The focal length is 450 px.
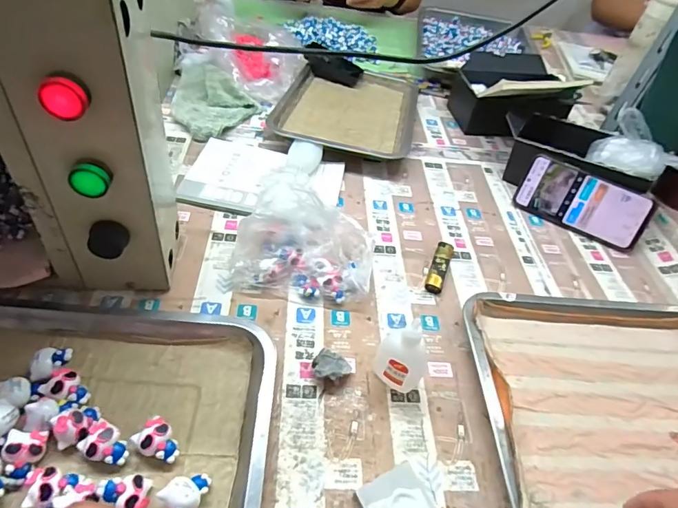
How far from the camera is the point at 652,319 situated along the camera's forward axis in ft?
1.63

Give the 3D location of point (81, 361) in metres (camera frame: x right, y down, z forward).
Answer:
(-0.220, 0.092, 0.385)

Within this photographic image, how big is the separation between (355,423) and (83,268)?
29.2cm

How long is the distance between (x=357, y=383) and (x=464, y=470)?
0.11m

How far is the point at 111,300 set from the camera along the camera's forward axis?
0.44 meters

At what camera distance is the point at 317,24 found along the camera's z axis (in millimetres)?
955

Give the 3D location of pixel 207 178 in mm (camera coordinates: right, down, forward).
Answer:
(-169, -97, 579)

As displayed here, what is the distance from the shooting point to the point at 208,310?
447 millimetres

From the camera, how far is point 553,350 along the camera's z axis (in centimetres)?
46.8

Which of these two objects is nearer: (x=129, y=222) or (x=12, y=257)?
(x=129, y=222)

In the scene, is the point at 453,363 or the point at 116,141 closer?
the point at 116,141

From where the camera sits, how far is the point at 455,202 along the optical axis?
2.056 feet

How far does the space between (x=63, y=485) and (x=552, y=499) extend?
36.9 centimetres

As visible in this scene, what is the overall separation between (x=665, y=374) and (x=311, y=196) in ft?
1.34

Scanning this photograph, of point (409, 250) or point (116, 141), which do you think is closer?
point (116, 141)

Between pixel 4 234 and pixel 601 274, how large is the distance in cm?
67.8

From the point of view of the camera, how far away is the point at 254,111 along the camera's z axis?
71.4 cm

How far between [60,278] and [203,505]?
0.25 metres

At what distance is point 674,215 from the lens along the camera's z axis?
0.62m

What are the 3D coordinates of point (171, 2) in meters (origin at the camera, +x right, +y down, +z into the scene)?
(-0.269, -0.406, 0.728)

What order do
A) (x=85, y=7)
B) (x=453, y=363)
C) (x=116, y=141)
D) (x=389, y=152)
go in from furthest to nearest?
1. (x=389, y=152)
2. (x=453, y=363)
3. (x=116, y=141)
4. (x=85, y=7)

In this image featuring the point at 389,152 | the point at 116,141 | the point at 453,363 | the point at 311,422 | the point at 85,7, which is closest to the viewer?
the point at 85,7

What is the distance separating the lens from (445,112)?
31.44 inches
